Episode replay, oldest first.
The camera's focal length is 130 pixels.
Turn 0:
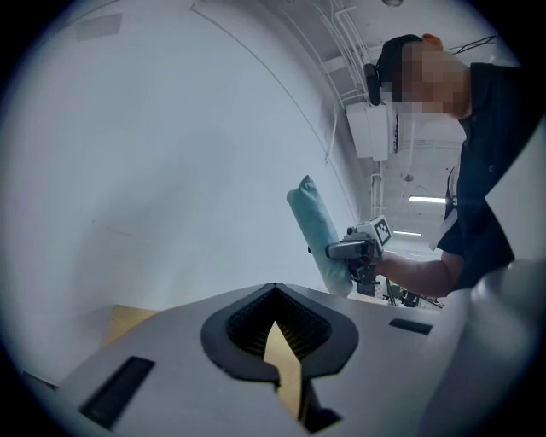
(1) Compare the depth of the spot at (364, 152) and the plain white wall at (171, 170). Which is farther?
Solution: the spot at (364, 152)
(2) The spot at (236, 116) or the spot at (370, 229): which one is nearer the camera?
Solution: the spot at (370, 229)
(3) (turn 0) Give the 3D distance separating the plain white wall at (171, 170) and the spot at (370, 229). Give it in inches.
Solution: 23.0 inches
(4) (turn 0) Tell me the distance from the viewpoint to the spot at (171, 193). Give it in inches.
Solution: 13.9 inches
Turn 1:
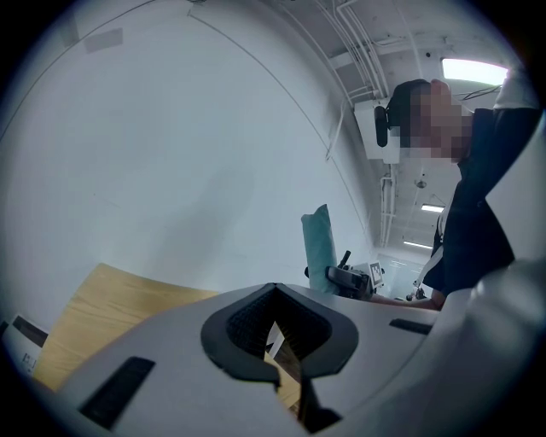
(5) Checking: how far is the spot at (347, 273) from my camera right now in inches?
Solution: 9.1 inches
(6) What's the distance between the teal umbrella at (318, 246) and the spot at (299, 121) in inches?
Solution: 39.1 inches
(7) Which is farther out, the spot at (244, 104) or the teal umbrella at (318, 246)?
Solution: the spot at (244, 104)
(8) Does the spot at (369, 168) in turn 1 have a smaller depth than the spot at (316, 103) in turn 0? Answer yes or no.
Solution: no
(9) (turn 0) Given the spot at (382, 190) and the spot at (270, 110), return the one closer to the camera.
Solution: the spot at (270, 110)
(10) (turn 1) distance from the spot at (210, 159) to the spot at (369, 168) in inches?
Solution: 115.1 inches
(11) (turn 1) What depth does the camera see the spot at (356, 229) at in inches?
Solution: 84.8 inches
